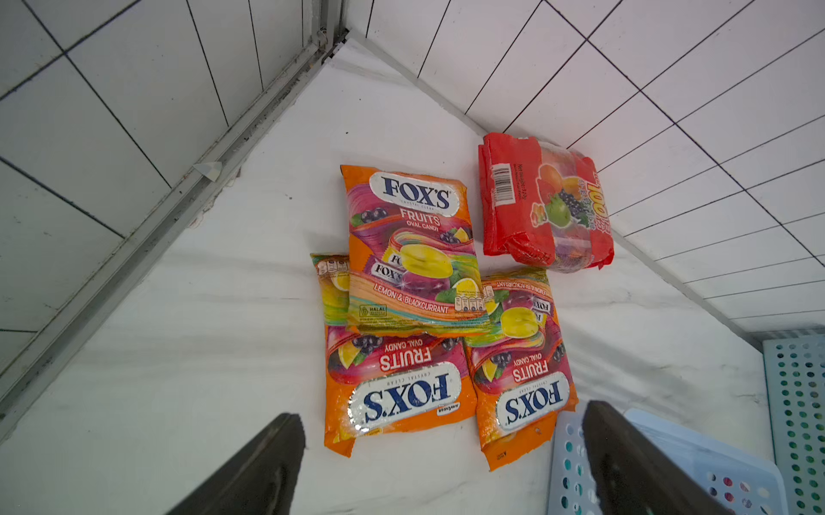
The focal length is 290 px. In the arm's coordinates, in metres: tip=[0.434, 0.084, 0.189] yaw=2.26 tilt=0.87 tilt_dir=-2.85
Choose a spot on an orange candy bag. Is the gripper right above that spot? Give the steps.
Orange candy bag: at (399, 385)
Where the gripper would land: (345, 386)
Gap right in the picture ≈ 0.043 m
Gap up in the picture ≈ 0.001 m
Picture right, in the arm's axes = (cos(yaw), sin(yaw)) = (cos(2.26), sin(2.26)) = (-0.636, 0.772)
Picture up, in the arm's axes = (-sin(yaw), cos(yaw)) = (-0.772, -0.636)
Move = gap right × picture right + gap up × picture up = 0.043 × (-0.636, 0.772) + 0.001 × (-0.772, -0.636) = (-0.028, 0.033) m
New position = tip + move = (0.434, 0.084) + (-0.028, 0.033) = (0.406, 0.117) m
Length of the move = √((-0.028)² + 0.033²) = 0.043 m
Lined up (within 0.02 m)? 0.043 ≥ 0.02, so no
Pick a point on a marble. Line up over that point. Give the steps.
Marble: at (204, 356)
Where the gripper would land: (345, 386)
Gap right in the picture ≈ -0.099 m
Gap up in the picture ≈ 0.021 m
Picture right, in the arm's axes = (cos(yaw), sin(yaw)) = (cos(2.26), sin(2.26)) = (-0.636, 0.772)
Picture up, in the arm's axes = (-sin(yaw), cos(yaw)) = (-0.772, -0.636)
Move = gap right × picture right + gap up × picture up = -0.099 × (-0.636, 0.772) + 0.021 × (-0.772, -0.636) = (0.047, -0.090) m
New position = tip + move = (0.434, 0.084) + (0.047, -0.090) = (0.481, -0.006) m
Length of the move = √(0.047² + (-0.090)²) = 0.102 m
Lined up already (within 0.02 m)? 0.102 ≥ 0.02, so no
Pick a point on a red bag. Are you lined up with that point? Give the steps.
Red bag: at (542, 199)
Where the gripper would land: (345, 386)
Gap right in the picture ≈ 0.191 m
Gap up in the picture ≈ 0.175 m
Picture right, in the arm's axes = (cos(yaw), sin(yaw)) = (cos(2.26), sin(2.26)) = (-0.636, 0.772)
Picture up, in the arm's axes = (-sin(yaw), cos(yaw)) = (-0.772, -0.636)
Move = gap right × picture right + gap up × picture up = 0.191 × (-0.636, 0.772) + 0.175 × (-0.772, -0.636) = (-0.257, 0.036) m
New position = tip + move = (0.434, 0.084) + (-0.257, 0.036) = (0.177, 0.120) m
Length of the move = √((-0.257)² + 0.036²) = 0.260 m
Lined up (within 0.02 m)? 0.260 ≥ 0.02, so no
